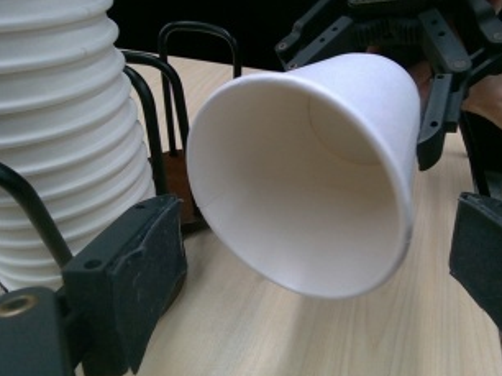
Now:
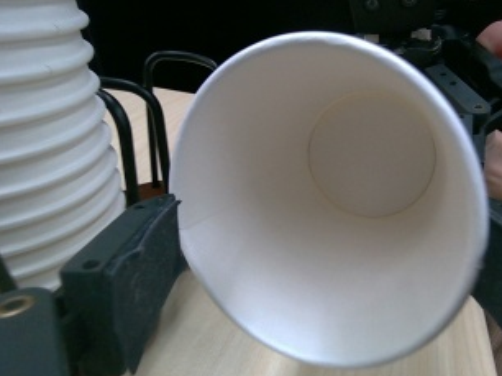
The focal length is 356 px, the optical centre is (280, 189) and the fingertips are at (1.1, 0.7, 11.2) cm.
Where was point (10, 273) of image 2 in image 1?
[62, 236]
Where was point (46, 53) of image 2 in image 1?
[80, 35]
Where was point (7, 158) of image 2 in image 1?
[53, 134]
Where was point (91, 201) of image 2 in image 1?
[123, 171]
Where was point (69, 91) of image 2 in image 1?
[101, 69]
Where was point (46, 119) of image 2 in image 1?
[83, 96]
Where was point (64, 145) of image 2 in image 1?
[99, 120]
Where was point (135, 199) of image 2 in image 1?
[159, 169]
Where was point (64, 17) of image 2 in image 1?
out of view
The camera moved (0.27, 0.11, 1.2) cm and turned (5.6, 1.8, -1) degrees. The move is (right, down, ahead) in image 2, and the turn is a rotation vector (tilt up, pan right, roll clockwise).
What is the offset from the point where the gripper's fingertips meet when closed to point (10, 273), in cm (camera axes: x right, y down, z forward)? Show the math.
Match in image 1: (62, 236)
Lens distortion: small
Corrected for the turn = (62, 236) rotated by (-5.6, -1.8, 1) degrees = (41, 269)
Parallax in x = 41 - 10 = 31 px
Pixels from centre = 41 - 280 = -239 px
Depth = (focal length · move right - pixels from centre · move ahead) / parallax = (356 · 0.27 - (-239) · 1.2) / 31 = (96.12 - (-286.8)) / 31 = 382.92 / 31 = 12.4 cm
Right of the camera = (x - centre x) · depth / focal length = (10 - 280) · 12.4 / 356 = -9.4 cm
Down from the camera = (y - centre y) · depth / focal length = (273 - 189) · 12.4 / 356 = 2.9 cm
From the fingertips = (right, down, depth) - fingertips = (-9.4, 2.9, 12.4) - (1.1, 0.7, 11.2) = (-10.5, 2.2, 1.2) cm
Between the fingers? no
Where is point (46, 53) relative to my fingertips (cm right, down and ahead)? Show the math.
Match in image 1: (80, 35)
Lens distortion: small
Corrected for the turn = (80, 35) rotated by (-5.6, -1.8, 1) degrees = (75, 69)
Parallax in x = 75 - 46 = 29 px
Pixels from centre = 75 - 280 = -205 px
Depth = (focal length · move right - pixels from centre · move ahead) / parallax = (356 · 0.27 - (-205) · 1.2) / 29 = (96.12 - (-246)) / 29 = 342.12 / 29 = 11.8 cm
Right of the camera = (x - centre x) · depth / focal length = (46 - 280) · 11.8 / 356 = -7.8 cm
Down from the camera = (y - centre y) · depth / focal length = (53 - 189) · 11.8 / 356 = -4.5 cm
From the fingertips = (right, down, depth) - fingertips = (-7.8, -4.5, 11.8) - (1.1, 0.7, 11.2) = (-8.9, -5.2, 0.6) cm
Between the fingers? no
